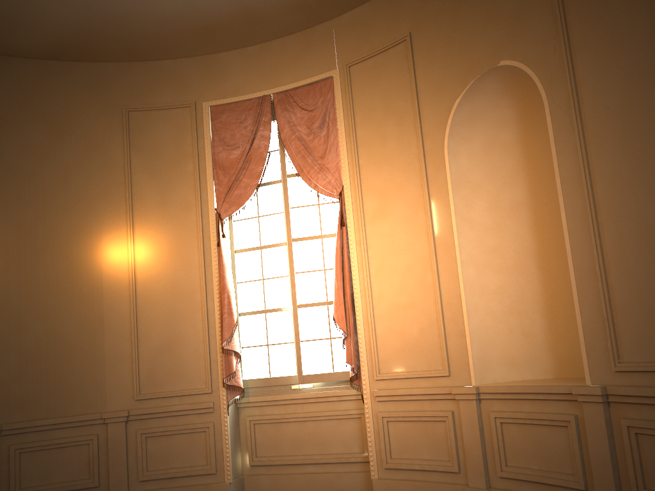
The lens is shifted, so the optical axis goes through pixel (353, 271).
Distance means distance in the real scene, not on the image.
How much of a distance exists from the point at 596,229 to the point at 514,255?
3.50 ft

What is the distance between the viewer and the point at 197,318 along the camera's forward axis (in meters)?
5.29

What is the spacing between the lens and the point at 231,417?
17.4 feet

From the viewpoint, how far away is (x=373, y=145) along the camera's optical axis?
16.0 feet

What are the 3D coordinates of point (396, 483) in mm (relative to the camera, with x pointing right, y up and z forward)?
(345, -1686, 4524)

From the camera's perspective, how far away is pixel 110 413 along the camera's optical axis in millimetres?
5031

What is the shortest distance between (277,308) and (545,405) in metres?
2.65

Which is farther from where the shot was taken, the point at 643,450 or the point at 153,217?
the point at 153,217

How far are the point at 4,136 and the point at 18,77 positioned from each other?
608 mm

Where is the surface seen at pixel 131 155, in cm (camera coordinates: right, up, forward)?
(-215, 113, 549)

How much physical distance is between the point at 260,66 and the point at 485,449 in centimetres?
401

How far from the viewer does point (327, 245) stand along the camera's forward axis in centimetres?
525

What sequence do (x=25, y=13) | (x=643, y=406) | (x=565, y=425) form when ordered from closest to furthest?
(x=643, y=406)
(x=565, y=425)
(x=25, y=13)

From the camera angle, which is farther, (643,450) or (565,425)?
(565,425)

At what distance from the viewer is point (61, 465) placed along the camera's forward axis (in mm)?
4943

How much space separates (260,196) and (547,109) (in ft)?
9.57

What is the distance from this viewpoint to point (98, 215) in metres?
5.35

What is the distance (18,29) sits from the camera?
4943 mm

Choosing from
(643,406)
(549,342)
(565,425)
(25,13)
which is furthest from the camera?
(25,13)

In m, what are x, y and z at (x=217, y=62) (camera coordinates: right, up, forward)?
(-1.34, 2.07, 5.60)

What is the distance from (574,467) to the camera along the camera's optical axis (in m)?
3.50

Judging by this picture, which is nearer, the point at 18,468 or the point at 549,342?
the point at 549,342

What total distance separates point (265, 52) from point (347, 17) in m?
0.90
